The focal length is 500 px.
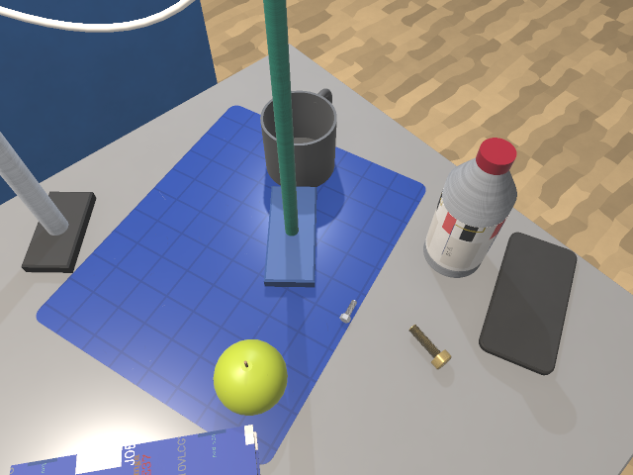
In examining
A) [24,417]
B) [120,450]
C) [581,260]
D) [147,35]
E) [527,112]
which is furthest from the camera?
[527,112]

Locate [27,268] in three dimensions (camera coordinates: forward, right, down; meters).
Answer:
(0.528, -0.306, 0.033)

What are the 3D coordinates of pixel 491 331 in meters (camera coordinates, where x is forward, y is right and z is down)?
(0.493, 0.172, 0.092)

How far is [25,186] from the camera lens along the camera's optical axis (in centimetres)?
47.6

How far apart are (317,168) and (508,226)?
0.747ft

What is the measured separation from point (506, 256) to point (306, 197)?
23.0cm

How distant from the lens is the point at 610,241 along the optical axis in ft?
4.325

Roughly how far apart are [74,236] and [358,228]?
12.29 inches

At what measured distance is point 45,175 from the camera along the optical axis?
0.921m

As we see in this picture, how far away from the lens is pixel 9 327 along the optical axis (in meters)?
0.504

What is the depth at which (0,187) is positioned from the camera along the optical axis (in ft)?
2.870

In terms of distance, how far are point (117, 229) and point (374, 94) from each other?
1.218m

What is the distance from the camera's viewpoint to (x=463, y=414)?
459 millimetres

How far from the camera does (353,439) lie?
0.447 m

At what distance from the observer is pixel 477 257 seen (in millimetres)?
502

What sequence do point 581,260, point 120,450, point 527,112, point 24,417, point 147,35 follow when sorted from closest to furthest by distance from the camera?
1. point 120,450
2. point 24,417
3. point 581,260
4. point 147,35
5. point 527,112

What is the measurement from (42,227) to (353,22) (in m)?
1.552

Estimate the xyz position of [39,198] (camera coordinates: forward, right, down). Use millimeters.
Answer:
(496, -275, -39)

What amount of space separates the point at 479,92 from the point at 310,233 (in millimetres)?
1291

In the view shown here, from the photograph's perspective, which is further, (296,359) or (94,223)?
(94,223)

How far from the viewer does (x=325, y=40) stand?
1.767 m

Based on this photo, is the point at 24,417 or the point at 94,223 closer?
the point at 24,417
